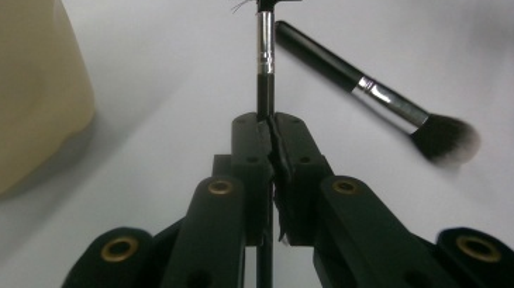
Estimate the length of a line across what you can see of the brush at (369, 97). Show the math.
Actual span ≈ 13.2 cm
Endpoints: (298, 58), (472, 155)
Span in the image = √((472 - 298)² + (155 - 58)²) = 199 px
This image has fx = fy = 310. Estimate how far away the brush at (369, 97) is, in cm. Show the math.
Distance from the camera = focal length × actual span / span in the image = 310 × 13.2 / 199 = 20.6 cm
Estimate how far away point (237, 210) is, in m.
0.063
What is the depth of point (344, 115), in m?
0.218
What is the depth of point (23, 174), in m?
0.150
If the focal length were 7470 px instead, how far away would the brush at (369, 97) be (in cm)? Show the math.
Distance from the camera = focal length × actual span / span in the image = 7470 × 13.2 / 199 = 495.5 cm
